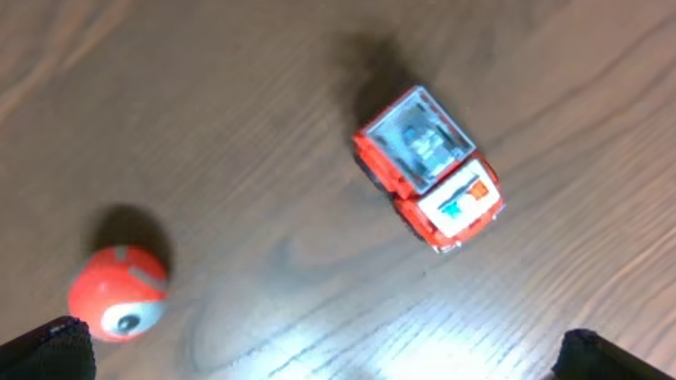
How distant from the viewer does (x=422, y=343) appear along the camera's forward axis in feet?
1.159

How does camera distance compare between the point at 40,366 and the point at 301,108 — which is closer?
the point at 40,366

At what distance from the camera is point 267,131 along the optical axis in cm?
33.2

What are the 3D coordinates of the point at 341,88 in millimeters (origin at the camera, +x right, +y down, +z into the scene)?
(2, -68, 330)

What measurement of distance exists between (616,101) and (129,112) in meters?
0.326

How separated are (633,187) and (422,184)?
0.179 m

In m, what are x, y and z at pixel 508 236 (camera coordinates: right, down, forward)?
(0.116, 0.032, 0.345)

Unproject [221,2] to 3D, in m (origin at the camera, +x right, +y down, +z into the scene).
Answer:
(-0.076, -0.123, 0.320)

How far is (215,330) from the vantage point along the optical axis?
1.141 feet

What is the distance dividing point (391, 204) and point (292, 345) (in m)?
0.121

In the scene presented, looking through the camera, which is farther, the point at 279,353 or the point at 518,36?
the point at 279,353

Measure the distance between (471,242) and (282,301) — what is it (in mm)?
136

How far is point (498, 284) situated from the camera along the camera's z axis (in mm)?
349

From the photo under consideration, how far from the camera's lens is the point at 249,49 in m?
0.325

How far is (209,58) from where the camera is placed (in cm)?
32.5

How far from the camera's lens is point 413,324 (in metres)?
0.351

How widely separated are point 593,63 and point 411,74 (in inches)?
4.77

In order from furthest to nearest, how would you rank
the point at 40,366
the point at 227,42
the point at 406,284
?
the point at 406,284, the point at 227,42, the point at 40,366

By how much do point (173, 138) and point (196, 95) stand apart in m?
0.033

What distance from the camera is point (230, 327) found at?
0.348 m

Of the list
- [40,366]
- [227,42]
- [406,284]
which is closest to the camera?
[40,366]

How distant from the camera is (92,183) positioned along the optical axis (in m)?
0.333

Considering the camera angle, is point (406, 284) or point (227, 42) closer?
point (227, 42)
